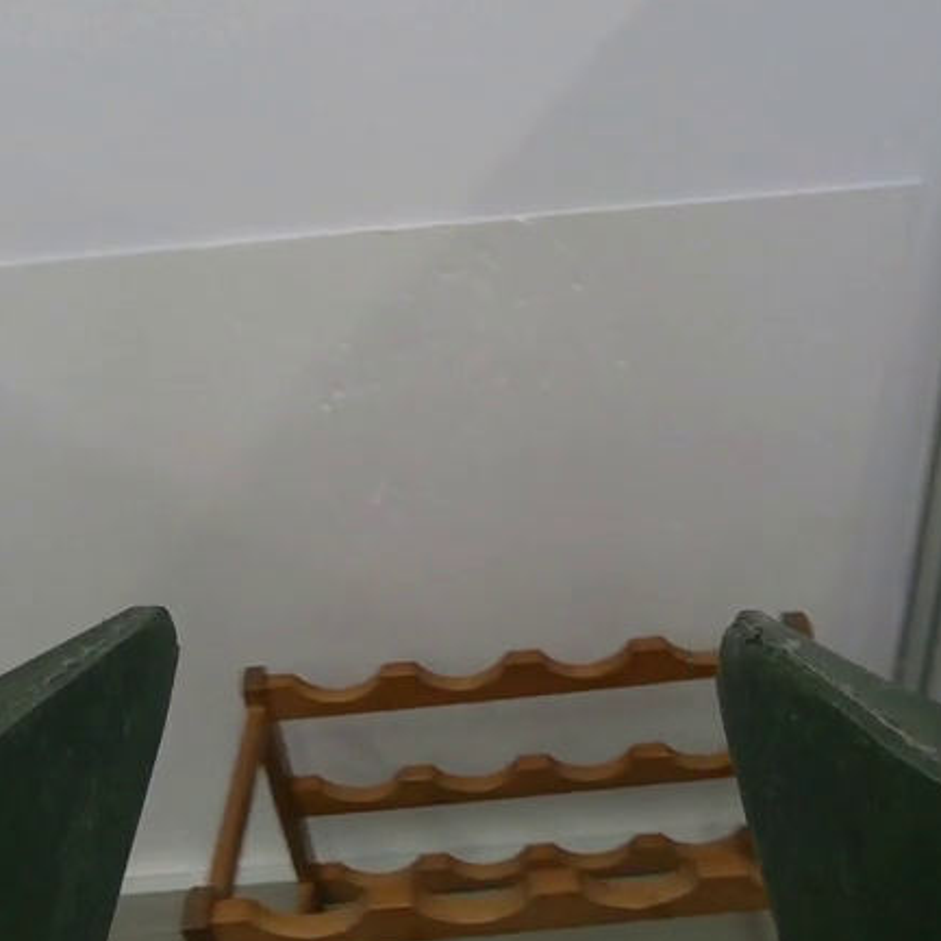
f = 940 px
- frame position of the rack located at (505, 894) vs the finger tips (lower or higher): lower
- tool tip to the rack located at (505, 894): 443 millimetres
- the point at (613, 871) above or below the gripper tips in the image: below
